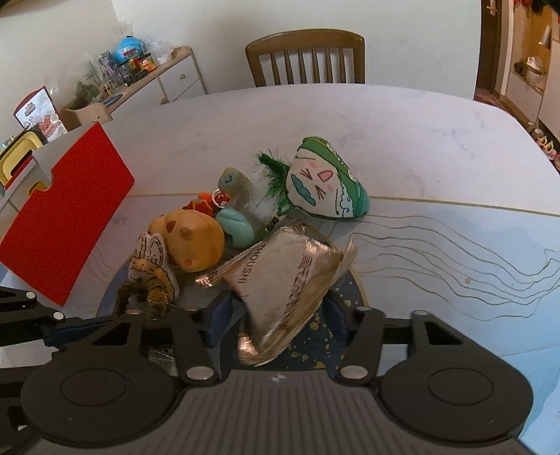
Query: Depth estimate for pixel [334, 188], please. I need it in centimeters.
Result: The depth is 18.6 centimetres.
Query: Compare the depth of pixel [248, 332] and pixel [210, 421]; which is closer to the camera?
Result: It's pixel [210, 421].
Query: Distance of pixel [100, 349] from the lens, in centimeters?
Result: Roughly 5.6 centimetres.
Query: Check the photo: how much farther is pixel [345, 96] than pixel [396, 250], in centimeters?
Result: Something like 17.6 centimetres.
